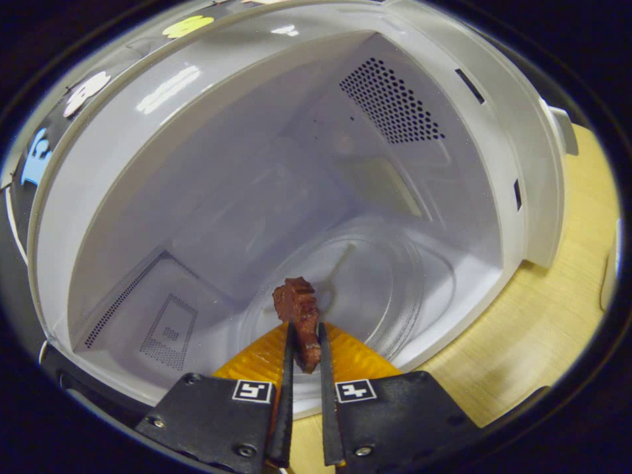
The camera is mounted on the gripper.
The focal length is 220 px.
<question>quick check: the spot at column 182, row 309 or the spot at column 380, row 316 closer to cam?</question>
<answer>the spot at column 380, row 316</answer>
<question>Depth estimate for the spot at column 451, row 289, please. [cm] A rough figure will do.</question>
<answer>approx. 14 cm</answer>
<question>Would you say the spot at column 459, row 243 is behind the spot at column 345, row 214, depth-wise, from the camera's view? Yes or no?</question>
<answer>no</answer>
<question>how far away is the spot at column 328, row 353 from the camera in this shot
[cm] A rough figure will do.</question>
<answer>approx. 10 cm</answer>
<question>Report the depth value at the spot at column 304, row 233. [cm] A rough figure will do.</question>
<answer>approx. 34 cm</answer>
